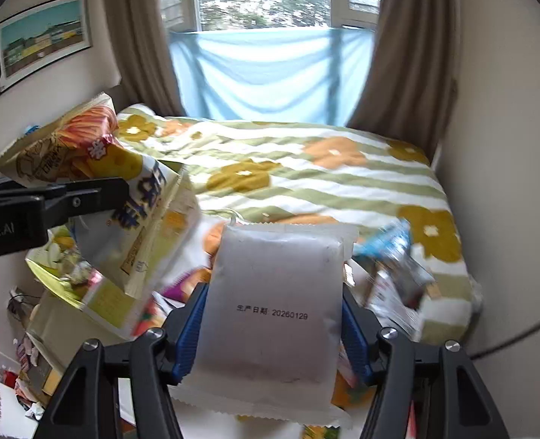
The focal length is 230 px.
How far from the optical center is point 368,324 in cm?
7.7

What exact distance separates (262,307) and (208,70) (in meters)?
1.652

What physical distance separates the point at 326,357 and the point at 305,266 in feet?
0.139

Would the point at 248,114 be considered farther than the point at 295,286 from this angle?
Yes

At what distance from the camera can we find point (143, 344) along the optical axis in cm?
6.0

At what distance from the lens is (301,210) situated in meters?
0.717

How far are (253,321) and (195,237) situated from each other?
13.83 inches

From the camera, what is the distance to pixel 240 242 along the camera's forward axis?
0.112m

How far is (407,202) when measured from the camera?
0.714 m

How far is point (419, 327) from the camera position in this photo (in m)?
0.234

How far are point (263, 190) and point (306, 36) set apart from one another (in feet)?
3.362

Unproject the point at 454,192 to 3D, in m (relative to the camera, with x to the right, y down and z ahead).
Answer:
(0.873, -0.137, 0.838)

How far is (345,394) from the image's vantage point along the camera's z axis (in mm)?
218

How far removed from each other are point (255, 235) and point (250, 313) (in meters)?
0.040

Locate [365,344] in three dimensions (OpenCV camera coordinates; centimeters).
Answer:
(3.3, 4.3, 6.7)

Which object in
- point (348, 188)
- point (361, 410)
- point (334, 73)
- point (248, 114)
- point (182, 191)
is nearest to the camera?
point (361, 410)

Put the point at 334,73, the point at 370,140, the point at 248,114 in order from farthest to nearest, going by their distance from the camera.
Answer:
1. the point at 248,114
2. the point at 334,73
3. the point at 370,140

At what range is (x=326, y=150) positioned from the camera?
97.2 centimetres

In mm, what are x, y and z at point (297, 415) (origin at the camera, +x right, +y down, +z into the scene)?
(12, 83, 71)

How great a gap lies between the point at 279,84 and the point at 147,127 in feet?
2.799

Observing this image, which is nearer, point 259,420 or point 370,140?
point 259,420

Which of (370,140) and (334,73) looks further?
(334,73)

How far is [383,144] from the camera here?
101.1 cm
